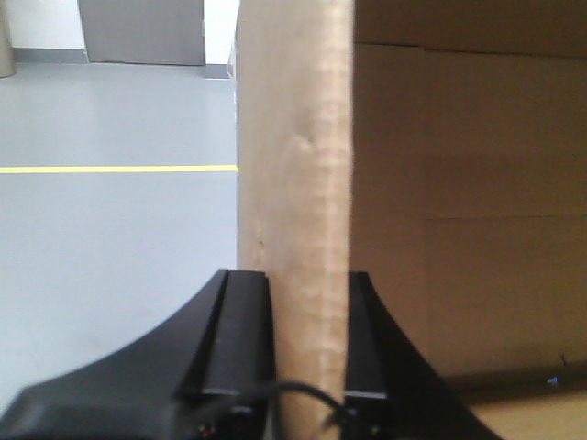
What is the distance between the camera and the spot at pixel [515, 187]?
Estimated at 350 mm.
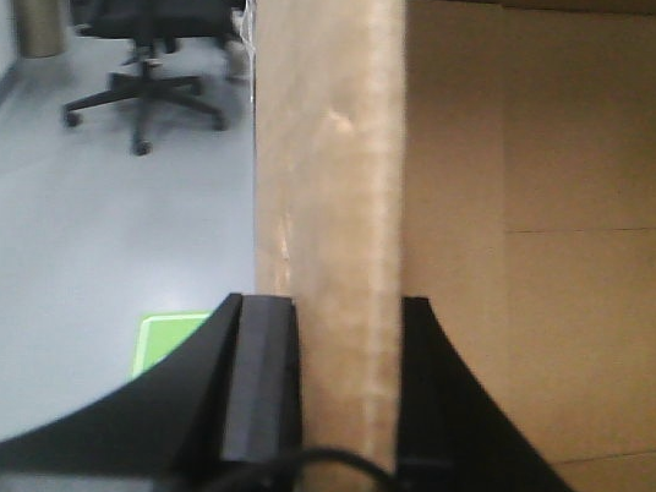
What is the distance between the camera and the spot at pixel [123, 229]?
Estimated at 1967 mm.
